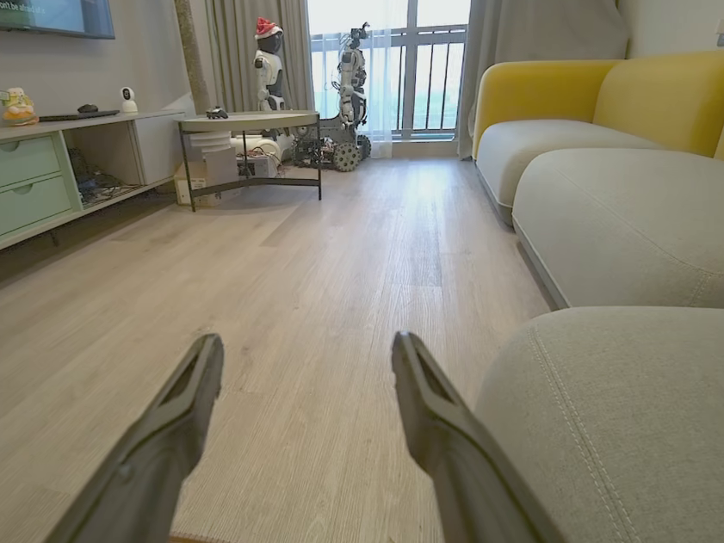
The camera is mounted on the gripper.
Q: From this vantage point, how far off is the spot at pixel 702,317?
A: I'd say 0.5 m.
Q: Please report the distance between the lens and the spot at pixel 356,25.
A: The spot at pixel 356,25 sits about 3.6 m away.
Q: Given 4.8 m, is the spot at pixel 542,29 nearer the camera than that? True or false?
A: True.
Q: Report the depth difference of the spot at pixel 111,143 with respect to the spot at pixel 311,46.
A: About -1.5 m.
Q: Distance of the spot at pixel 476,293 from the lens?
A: The spot at pixel 476,293 sits about 1.3 m away.
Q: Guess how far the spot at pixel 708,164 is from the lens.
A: Around 1.2 m.
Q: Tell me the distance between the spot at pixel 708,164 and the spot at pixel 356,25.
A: Roughly 3.1 m in a straight line.
